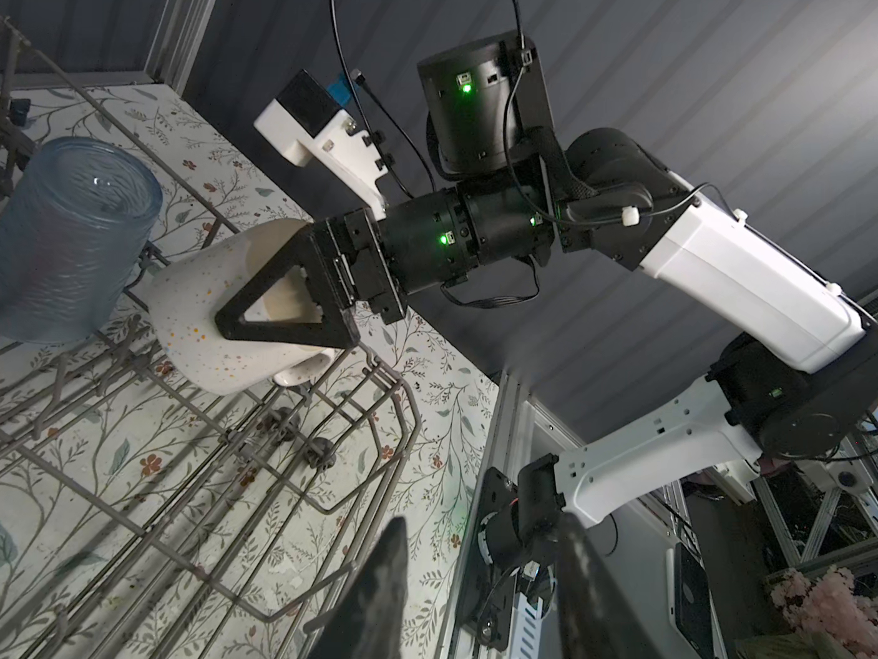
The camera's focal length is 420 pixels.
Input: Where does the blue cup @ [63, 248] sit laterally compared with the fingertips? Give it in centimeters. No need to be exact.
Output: Left 27 cm.
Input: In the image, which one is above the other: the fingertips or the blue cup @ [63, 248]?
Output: The blue cup @ [63, 248].
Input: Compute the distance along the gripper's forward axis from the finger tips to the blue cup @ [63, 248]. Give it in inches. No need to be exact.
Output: 8 in.
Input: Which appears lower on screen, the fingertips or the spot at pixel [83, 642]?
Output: The spot at pixel [83, 642].
